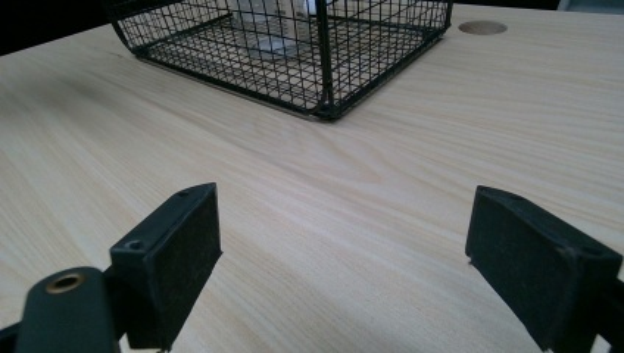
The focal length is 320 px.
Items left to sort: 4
I'd like the distance from the camera to the basket near 324,66. I need it in cm. Roughly is fine. Say it as you would aloud.

Twenty-one centimetres

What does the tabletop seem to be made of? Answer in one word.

Wood

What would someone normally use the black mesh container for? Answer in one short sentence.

It is normally used for holding or carrying items.

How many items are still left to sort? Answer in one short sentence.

There are 4 items left to sort.

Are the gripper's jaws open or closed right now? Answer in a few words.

They are open

